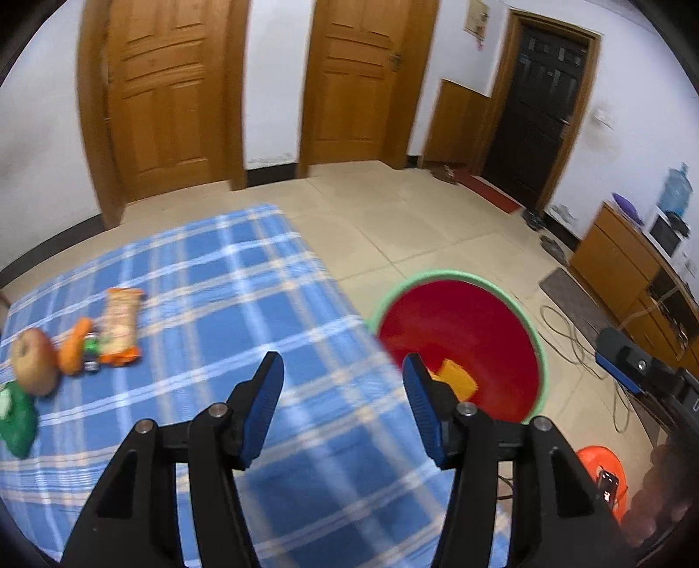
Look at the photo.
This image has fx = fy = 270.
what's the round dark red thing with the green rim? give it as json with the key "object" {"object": "round table or stool"}
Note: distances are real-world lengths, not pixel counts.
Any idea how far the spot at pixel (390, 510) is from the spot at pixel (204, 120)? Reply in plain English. Going straight from the spot at pixel (390, 510) to the spot at pixel (204, 120) covers 1890 millimeters.
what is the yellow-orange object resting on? it's on the round red surface with the green rim.
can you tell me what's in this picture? a room with tan tiled floors and wooden doors, where black gripper fingers reach over a table with a blue plaid cloth and a few small items on it, next to a round red surface with a green rim.
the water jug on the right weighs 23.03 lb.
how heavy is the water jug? the water jug weighs 23.03 lb.
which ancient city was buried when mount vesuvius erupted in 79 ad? pompeii was buried by the eruption, along with nearby towns like herculaneum.
